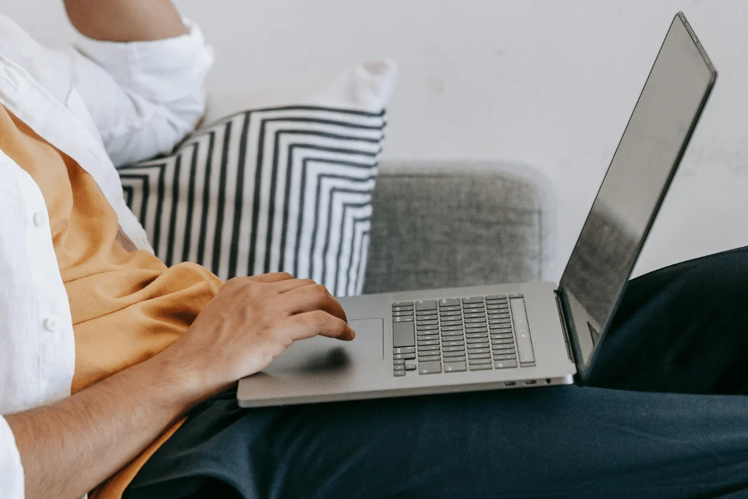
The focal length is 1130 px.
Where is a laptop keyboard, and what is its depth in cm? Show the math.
Location: (460, 334)
Endpoints: (392, 337), (528, 331)
Size in the image = sqrt((528 - 392)^2 + (337 - 331)^2) = 136 px
Real size ≈ 10.4 cm
Distance from the camera = focal length * real size / size in the image = 1130 * 10.4 / 136 = 86.4 cm
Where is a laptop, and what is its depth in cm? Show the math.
Location: (513, 312)
Endpoints: (240, 405), (715, 76)
Size in the image = sqrt((715 - 240)^2 + (405 - 76)^2) = 578 px
Real size ≈ 42.7 cm
Distance from the camera = focal length * real size / size in the image = 1130 * 42.7 / 578 = 83.5 cm
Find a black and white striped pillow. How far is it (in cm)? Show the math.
Location: (266, 195)
Endpoints: (129, 206), (374, 182)
Size in the image = sqrt((374 - 129)^2 + (206 - 182)^2) = 246 px
Real size ≈ 21.7 cm
Distance from the camera = focal length * real size / size in the image = 1130 * 21.7 / 246 = 99.7 cm
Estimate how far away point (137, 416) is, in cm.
77.3
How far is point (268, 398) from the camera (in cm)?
79.6
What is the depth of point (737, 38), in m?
1.162
